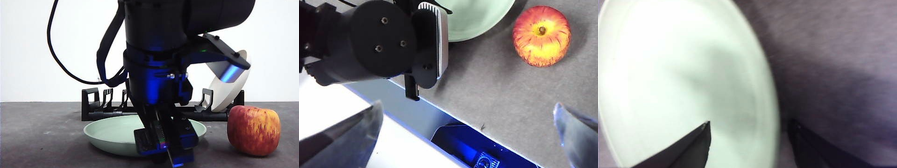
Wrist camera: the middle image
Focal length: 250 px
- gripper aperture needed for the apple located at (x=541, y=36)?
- It measures about 6.5 cm.
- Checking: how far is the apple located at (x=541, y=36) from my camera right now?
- 28.8 cm.
